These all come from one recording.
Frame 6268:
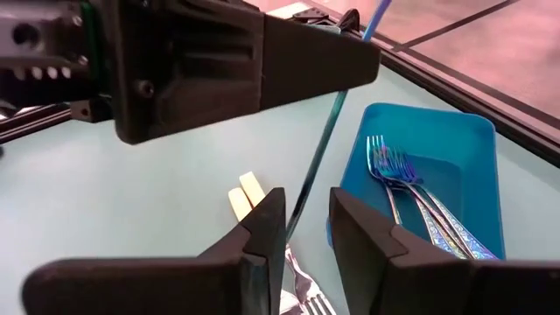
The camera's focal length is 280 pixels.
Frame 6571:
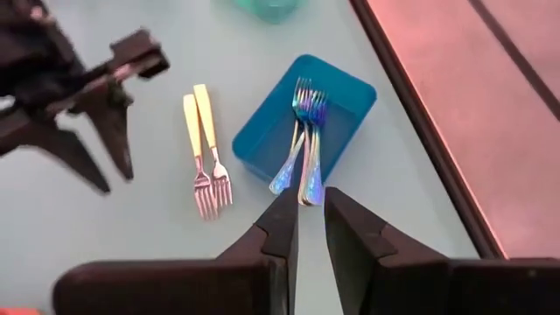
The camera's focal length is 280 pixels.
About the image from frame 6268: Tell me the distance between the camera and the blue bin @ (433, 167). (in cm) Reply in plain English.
Measured from the camera, the blue bin @ (433, 167) is 33.5 cm away.
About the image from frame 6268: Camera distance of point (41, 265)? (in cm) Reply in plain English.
The distance from the camera to point (41, 265) is 32.6 cm.
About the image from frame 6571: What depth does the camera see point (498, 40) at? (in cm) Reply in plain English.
From where the picture was taken, point (498, 40) is about 151.0 cm away.
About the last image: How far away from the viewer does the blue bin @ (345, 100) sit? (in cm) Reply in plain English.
In camera coordinates, the blue bin @ (345, 100) has a depth of 43.6 cm.
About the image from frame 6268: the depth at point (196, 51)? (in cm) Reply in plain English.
Point (196, 51) lies at roughly 9.1 cm from the camera.
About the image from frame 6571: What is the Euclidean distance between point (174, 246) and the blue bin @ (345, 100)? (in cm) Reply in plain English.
The Euclidean distance from point (174, 246) to the blue bin @ (345, 100) measures 32.3 cm.
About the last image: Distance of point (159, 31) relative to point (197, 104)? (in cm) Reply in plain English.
Point (197, 104) and point (159, 31) sit about 18.5 cm from each other.
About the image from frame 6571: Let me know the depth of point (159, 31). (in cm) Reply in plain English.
From where the picture was taken, point (159, 31) is about 51.3 cm away.
